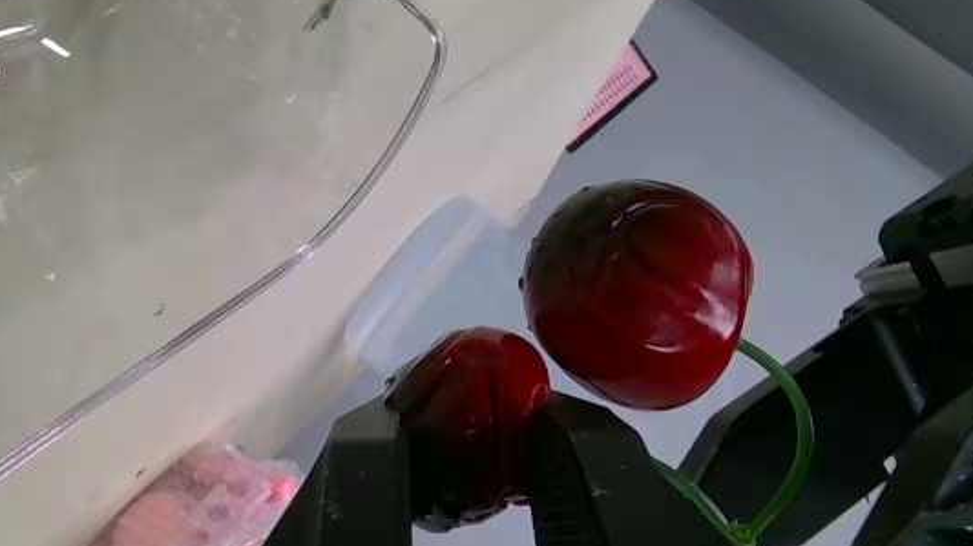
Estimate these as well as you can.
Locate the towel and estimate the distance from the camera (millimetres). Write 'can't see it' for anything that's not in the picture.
can't see it

Point to the free cherry, then give the depth in millimetres. Write 'can't see it' for anything that's not in the picture.
(638,289), 86 millimeters

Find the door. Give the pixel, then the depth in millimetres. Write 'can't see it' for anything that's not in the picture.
can't see it

If I'm looking through this camera, how far away is the darker cherry? Write 'can't see it' for anything that's not in the picture.
89 millimeters.

